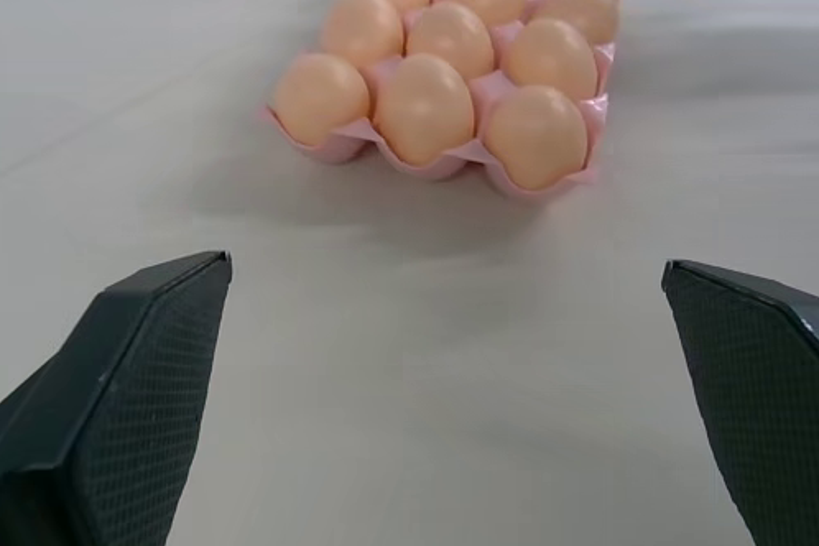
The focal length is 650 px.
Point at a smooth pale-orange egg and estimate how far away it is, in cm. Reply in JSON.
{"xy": [423, 114], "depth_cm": 23.7}
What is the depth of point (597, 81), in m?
0.261
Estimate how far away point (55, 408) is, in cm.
6.0
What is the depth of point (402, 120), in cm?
24.0
